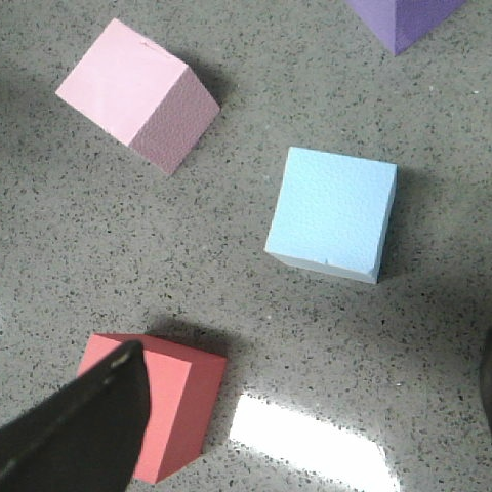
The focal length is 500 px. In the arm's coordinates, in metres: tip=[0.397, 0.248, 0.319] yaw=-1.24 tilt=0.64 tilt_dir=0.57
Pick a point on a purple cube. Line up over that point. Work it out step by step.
Purple cube: pixel (399, 21)
Going straight down, the gripper lands at: (380, 369)
Gap right in the picture ≈ 0.025 m
Gap up in the picture ≈ 0.204 m
Picture right, in the arm's axes = (cos(yaw), sin(yaw)) = (cos(-1.24), sin(-1.24)) = (0.325, -0.946)
Picture up, in the arm's axes = (-sin(yaw), cos(yaw)) = (0.946, 0.325)
Move = gap right × picture right + gap up × picture up = 0.025 × (0.325, -0.946) + 0.204 × (0.946, 0.325) = (0.201, 0.043) m
Target = tip + move = (0.397, 0.248) + (0.201, 0.043) = (0.598, 0.291) m
Distance to move = √(0.201² + 0.043²) = 0.206 m
Lined up before the move (within 0.02 m)? 0.206 ≥ 0.02, so no
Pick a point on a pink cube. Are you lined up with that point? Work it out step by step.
Pink cube: pixel (127, 84)
Going straight down, the gripper lands at: (380, 369)
Gap right in the picture ≈ -0.134 m
Gap up in the picture ≈ 0.166 m
Picture right, in the arm's axes = (cos(yaw), sin(yaw)) = (cos(-1.24), sin(-1.24)) = (0.325, -0.946)
Picture up, in the arm's axes = (-sin(yaw), cos(yaw)) = (0.946, 0.325)
Move = gap right × picture right + gap up × picture up = -0.134 × (0.325, -0.946) + 0.166 × (0.946, 0.325) = (0.113, 0.181) m
Target = tip + move = (0.397, 0.248) + (0.113, 0.181) = (0.510, 0.429) m
Distance to move = √(0.113² + 0.181²) = 0.213 m
Lined up (within 0.02 m)? 0.213 ≥ 0.02, so no
